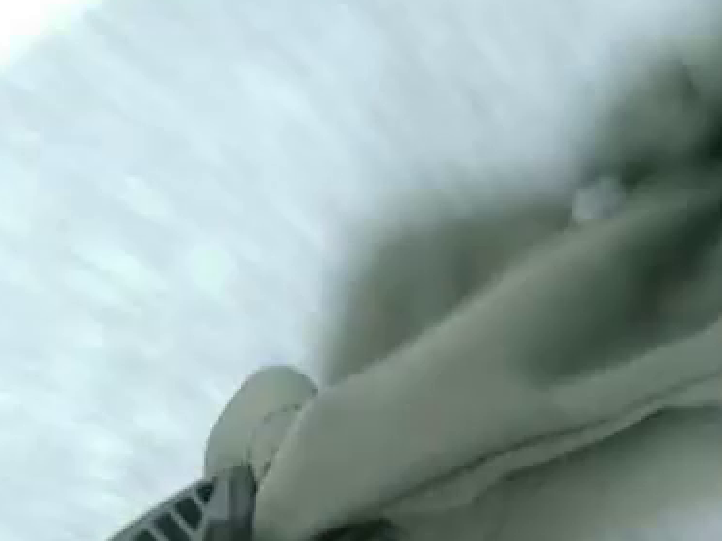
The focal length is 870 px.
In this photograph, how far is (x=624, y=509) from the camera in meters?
0.276

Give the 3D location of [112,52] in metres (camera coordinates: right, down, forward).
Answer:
(-0.116, -0.101, 0.411)

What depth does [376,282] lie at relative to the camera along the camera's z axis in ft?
1.137

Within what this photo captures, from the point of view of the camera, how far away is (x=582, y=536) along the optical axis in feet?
0.895

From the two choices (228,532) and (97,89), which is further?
(97,89)

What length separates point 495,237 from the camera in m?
0.346

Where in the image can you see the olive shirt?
(567, 362)

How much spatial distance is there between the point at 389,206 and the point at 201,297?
0.086 m

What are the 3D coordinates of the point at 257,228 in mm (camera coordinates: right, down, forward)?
(-44, -18, 364)

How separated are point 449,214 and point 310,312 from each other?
68 millimetres

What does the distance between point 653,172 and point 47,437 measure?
0.253 metres

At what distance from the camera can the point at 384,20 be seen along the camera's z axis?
1.287 ft

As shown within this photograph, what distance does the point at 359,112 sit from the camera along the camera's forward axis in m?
0.378

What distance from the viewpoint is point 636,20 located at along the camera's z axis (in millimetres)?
373

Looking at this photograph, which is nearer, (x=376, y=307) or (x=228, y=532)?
(x=228, y=532)

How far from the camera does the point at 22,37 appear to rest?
16.59 inches

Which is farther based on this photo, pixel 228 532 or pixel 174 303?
pixel 174 303

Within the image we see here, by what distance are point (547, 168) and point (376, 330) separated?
0.094m
